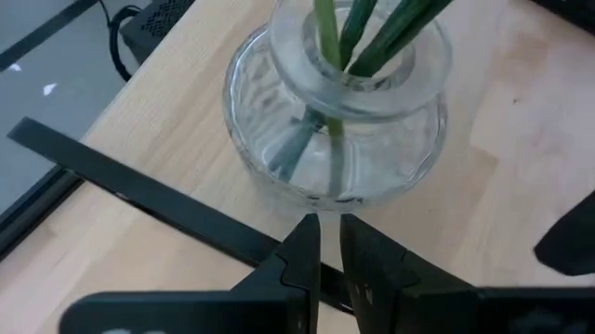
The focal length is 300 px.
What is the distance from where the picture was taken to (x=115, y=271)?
26.8 cm

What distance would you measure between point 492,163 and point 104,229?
0.42m

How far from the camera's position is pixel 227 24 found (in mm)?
187

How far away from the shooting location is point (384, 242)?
79 millimetres

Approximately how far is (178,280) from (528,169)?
0.40 meters

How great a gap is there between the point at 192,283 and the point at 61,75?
143.6 cm

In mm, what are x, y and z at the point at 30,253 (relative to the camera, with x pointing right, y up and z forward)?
(-240, -75, 266)

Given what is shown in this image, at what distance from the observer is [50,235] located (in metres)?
0.27

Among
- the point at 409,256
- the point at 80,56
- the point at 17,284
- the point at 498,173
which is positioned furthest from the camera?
the point at 80,56

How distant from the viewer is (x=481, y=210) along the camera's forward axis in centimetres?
32.9

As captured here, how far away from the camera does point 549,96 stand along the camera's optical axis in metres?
0.40

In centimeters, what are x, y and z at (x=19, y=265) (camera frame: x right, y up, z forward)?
(-24.6, -8.4, 26.2)

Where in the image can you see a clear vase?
(337, 110)

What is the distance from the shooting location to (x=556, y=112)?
38.6cm

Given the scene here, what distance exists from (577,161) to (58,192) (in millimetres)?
572

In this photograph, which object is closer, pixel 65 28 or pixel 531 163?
pixel 531 163

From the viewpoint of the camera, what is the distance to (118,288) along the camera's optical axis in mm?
264

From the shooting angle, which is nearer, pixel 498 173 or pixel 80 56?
pixel 498 173
